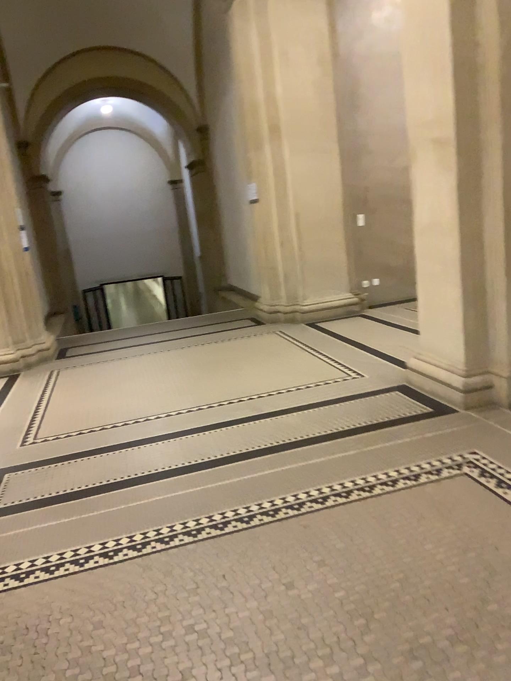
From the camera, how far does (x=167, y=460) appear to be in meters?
3.45

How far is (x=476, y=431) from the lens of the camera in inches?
129

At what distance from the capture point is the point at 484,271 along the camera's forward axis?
3535 mm

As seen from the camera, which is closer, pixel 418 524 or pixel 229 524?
pixel 418 524

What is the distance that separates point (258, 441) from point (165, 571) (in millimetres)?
1351

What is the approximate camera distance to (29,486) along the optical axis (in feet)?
10.7

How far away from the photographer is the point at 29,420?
440cm

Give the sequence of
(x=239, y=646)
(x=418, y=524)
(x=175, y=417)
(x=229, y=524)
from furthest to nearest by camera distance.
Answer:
(x=175, y=417), (x=229, y=524), (x=418, y=524), (x=239, y=646)

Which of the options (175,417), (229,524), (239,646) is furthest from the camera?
(175,417)

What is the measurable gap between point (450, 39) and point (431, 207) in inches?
38.7

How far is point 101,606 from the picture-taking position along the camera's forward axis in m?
2.15

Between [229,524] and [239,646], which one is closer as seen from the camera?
[239,646]

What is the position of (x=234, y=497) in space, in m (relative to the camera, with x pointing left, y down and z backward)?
(0.10, 0.84, -2.88)

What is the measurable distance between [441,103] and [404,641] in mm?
2971

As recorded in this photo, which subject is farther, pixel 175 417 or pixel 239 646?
pixel 175 417

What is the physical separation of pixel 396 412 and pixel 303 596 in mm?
1872

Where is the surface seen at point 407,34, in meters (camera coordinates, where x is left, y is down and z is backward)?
(-0.98, -1.91, -3.60)

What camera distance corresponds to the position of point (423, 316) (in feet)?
13.3

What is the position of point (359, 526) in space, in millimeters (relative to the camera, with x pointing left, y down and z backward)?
(-460, 849, -2467)

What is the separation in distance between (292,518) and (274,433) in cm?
109

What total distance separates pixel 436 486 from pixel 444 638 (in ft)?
3.31

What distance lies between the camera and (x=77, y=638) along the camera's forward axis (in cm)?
200

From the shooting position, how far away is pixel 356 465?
306 centimetres
